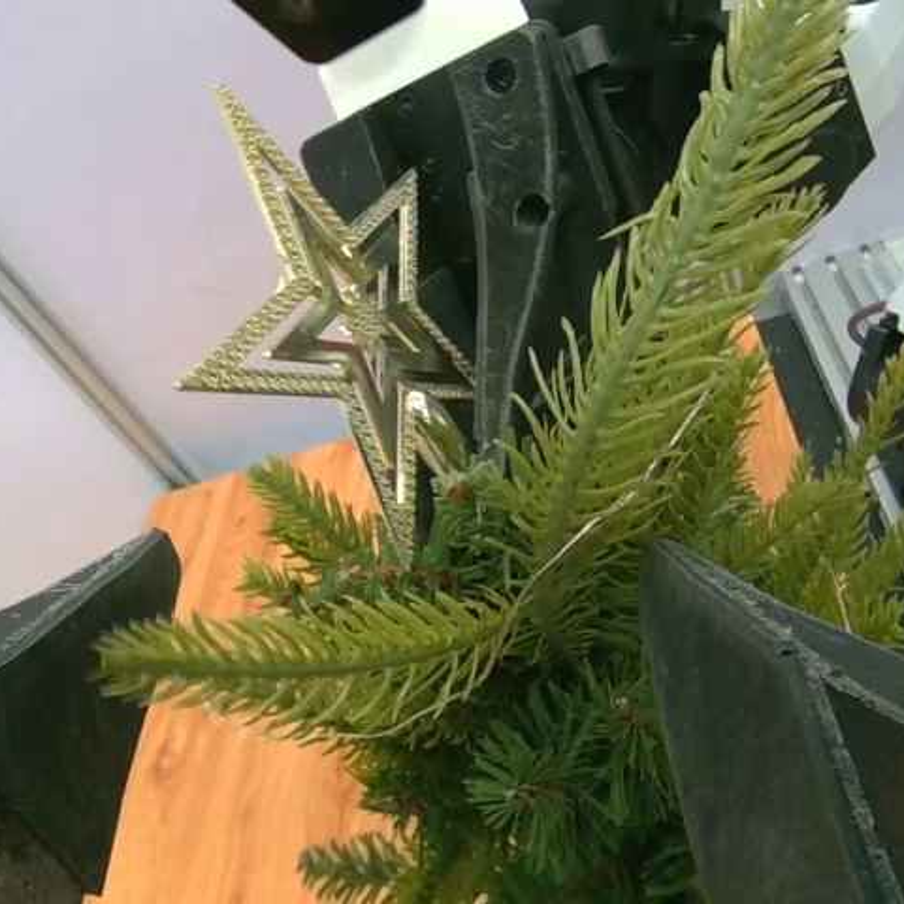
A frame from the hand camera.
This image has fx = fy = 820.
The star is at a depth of 166 millimetres.
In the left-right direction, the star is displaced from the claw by 2 millimetres to the left.
